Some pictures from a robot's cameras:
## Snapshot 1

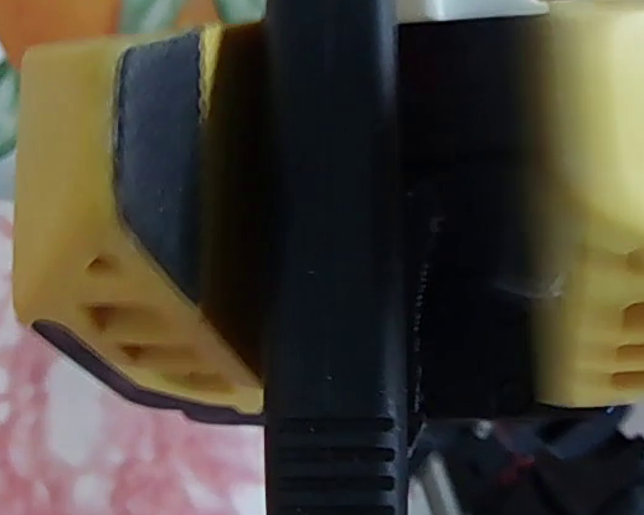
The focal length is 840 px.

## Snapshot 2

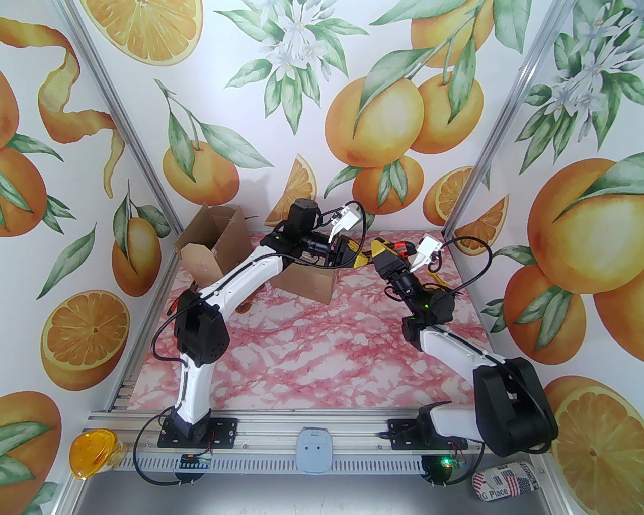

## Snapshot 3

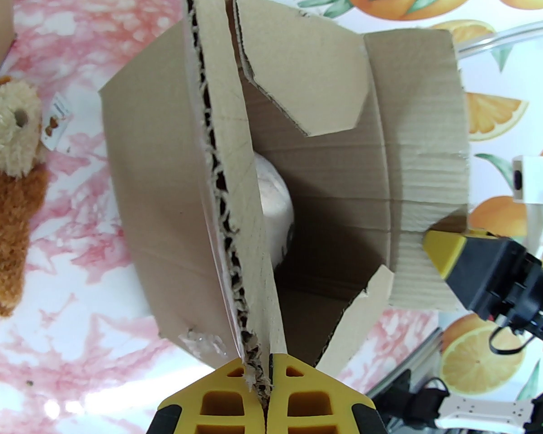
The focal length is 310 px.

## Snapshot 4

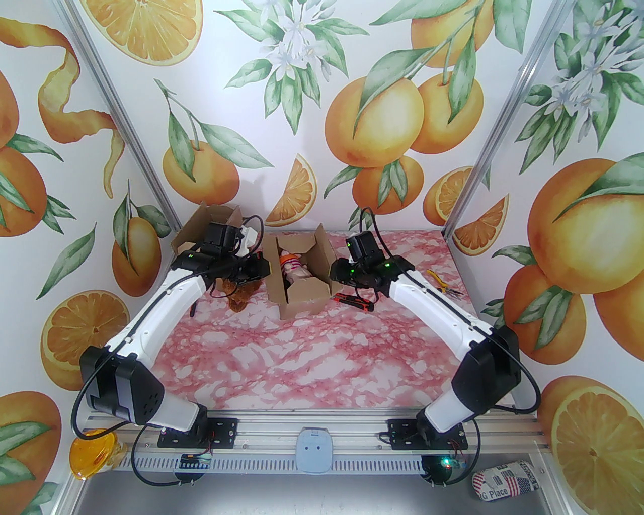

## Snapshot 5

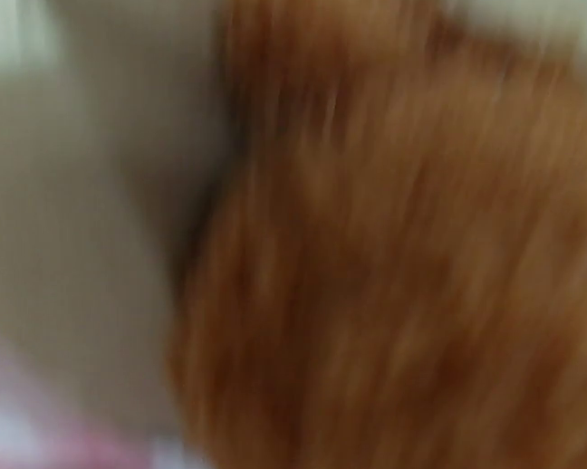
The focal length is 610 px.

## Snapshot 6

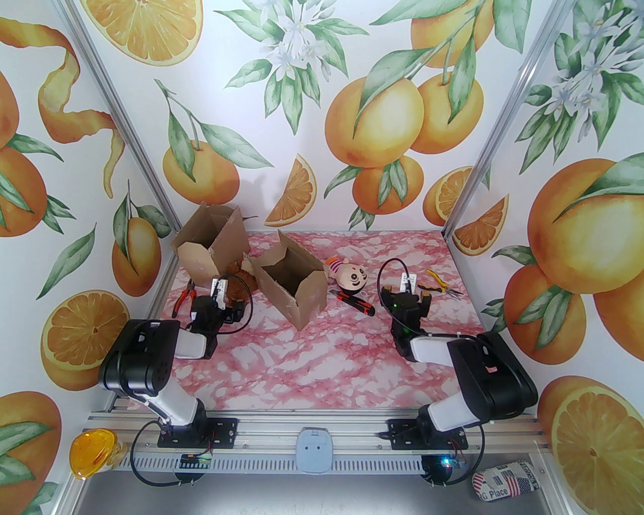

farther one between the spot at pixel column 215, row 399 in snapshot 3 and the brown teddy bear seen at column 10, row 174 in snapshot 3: The brown teddy bear seen at column 10, row 174 in snapshot 3.
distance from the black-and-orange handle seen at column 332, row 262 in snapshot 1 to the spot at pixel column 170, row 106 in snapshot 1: 2 cm.
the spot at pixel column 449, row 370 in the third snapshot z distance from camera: 70 cm.
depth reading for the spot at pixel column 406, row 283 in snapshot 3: 23 cm.
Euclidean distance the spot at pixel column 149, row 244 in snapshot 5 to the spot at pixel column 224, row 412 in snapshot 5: 3 cm.
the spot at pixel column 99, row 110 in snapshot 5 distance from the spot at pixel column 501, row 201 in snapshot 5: 5 cm.
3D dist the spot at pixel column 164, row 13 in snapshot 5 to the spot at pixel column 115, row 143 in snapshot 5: 2 cm.
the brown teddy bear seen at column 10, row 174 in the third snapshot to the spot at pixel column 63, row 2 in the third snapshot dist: 25 cm.
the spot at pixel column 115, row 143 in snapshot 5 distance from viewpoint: 8 cm.
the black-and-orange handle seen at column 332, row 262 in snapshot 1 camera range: 8 cm.
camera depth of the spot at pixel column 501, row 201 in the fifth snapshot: 7 cm.
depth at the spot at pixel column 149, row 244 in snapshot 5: 9 cm.
